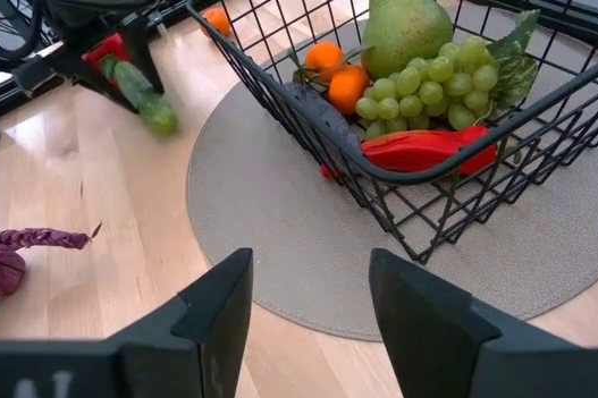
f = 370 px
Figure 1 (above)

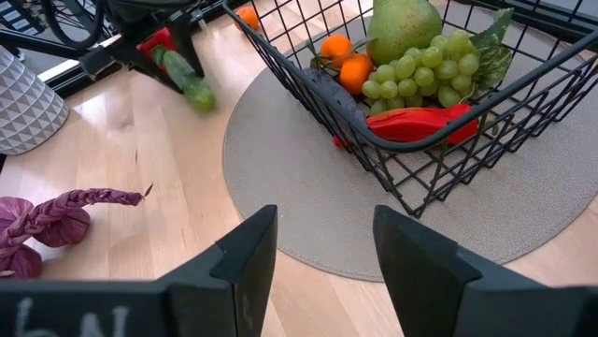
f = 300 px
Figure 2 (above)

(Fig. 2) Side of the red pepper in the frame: right.
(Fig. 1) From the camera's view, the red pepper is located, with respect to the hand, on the right.
